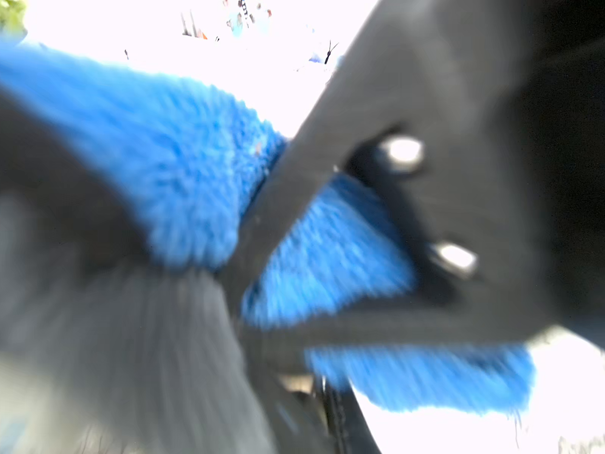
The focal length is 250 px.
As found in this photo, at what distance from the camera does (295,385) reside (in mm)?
66

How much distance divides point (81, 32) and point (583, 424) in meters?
0.739

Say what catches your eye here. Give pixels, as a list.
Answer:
- blue rag (167,156)

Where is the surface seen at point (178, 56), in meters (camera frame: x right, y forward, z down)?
(-0.242, 0.480, -0.309)

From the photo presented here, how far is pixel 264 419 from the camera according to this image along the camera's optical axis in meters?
0.047

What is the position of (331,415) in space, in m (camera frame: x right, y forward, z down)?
(0.007, 0.061, 0.042)

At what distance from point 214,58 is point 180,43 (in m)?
0.111

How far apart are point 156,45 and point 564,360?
0.730m

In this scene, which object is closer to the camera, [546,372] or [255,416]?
[255,416]

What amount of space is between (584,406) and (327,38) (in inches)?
22.37

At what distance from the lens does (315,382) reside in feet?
0.219

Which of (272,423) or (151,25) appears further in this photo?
(151,25)

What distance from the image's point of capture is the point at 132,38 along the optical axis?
19.02 inches

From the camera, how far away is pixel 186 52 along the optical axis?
49.1cm

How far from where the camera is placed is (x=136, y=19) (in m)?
0.477

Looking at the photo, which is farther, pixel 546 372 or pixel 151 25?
pixel 151 25

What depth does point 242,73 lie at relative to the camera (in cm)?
44.7

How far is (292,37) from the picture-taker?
51.9 cm
